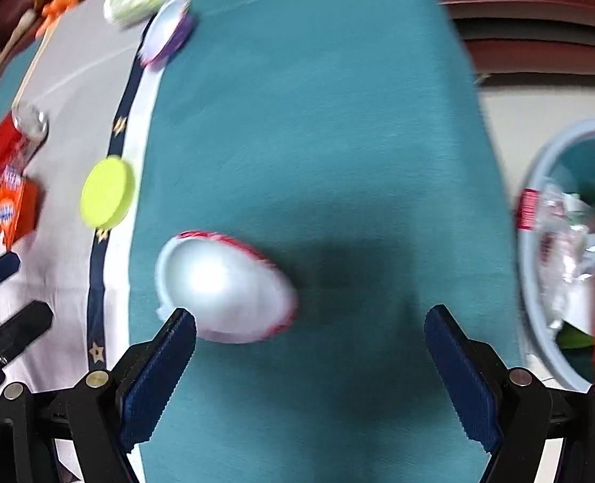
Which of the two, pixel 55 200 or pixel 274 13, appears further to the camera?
pixel 55 200

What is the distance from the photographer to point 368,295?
15.0cm

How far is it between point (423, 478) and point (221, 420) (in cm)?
11.2

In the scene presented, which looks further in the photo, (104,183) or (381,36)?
(104,183)

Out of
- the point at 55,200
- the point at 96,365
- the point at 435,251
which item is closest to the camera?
the point at 435,251

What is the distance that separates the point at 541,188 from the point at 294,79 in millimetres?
191

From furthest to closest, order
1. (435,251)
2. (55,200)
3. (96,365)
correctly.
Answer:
1. (55,200)
2. (96,365)
3. (435,251)

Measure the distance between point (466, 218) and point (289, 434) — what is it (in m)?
0.139

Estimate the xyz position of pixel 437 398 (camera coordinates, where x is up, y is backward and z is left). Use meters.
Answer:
(-0.074, -0.132, -0.064)

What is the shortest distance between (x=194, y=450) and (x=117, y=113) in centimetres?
26.4

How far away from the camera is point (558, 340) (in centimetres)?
20.1

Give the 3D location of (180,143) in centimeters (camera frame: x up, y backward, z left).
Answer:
(6.6, -20.7, 8.0)

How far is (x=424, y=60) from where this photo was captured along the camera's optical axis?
15.7 centimetres

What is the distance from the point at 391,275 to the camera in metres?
0.148

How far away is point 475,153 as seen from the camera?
154 millimetres

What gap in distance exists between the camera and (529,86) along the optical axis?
595 mm

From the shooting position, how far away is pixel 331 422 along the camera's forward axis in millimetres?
144

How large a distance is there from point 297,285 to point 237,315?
33 mm

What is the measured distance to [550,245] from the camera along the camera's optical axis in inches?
8.57

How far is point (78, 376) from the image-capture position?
0.198 meters

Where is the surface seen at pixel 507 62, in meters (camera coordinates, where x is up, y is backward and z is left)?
(0.341, -0.466, -0.400)

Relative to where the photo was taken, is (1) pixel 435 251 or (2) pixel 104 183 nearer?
(1) pixel 435 251

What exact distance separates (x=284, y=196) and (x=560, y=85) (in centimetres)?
86.4
